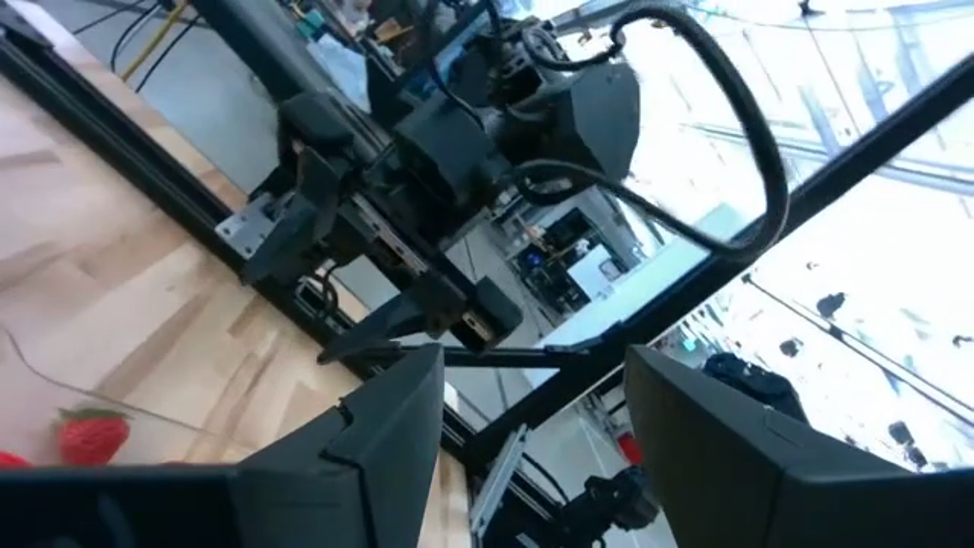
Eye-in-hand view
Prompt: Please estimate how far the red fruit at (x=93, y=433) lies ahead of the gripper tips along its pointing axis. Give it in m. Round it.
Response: 0.14

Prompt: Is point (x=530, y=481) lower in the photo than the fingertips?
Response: yes

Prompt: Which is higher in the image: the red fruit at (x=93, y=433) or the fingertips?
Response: the fingertips

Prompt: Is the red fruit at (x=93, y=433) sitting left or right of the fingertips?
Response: left

